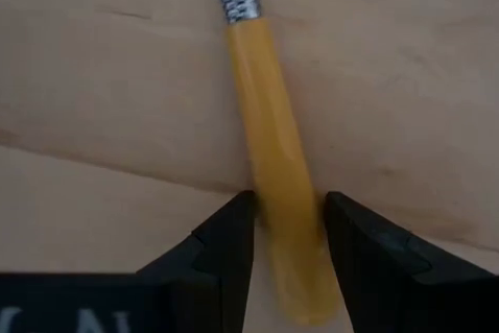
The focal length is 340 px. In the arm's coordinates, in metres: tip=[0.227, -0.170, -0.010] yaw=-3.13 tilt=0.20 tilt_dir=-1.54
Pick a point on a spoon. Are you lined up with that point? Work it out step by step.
Spoon: pixel (263, 138)
Where the gripper would land: (294, 209)
Offset right in the image ≈ -0.011 m
Offset up in the image ≈ 0.024 m
Image right, in the arm's axes = (cos(yaw), sin(yaw)) = (cos(-3.13), sin(-3.13)) = (-1.000, -0.012)
Image up, in the arm's axes = (-sin(yaw), cos(yaw)) = (0.012, -1.000)
Move = offset right · image right + offset up · image up = -0.011 · (-1.000, -0.012) + 0.024 · (0.012, -1.000) = (0.011, -0.024) m
Target = tip + move = (0.227, -0.170) + (0.011, -0.024) = (0.238, -0.194) m
Length of the move = √(0.011² + (-0.024)²) = 0.026 m
Lined up (within 0.02 m)? 0.026 ≥ 0.02, so no
